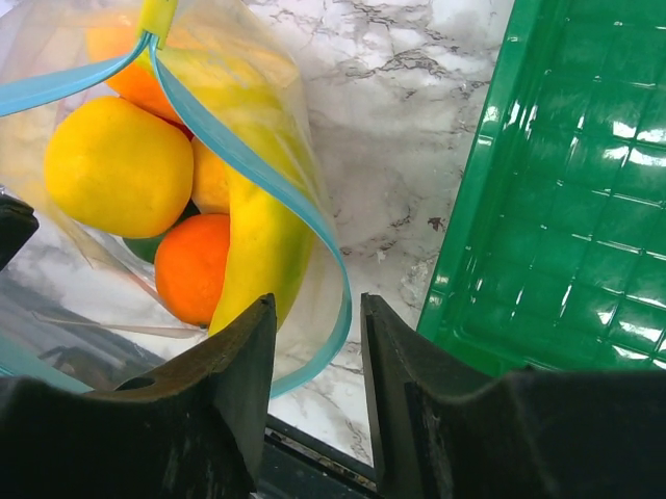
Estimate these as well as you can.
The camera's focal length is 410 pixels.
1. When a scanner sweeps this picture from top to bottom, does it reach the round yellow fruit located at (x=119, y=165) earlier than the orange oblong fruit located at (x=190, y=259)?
Yes
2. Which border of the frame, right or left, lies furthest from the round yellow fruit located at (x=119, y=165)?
Right
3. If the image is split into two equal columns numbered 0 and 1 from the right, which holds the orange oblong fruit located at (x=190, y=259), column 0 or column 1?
Column 1
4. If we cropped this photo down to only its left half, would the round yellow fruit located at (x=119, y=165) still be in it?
Yes
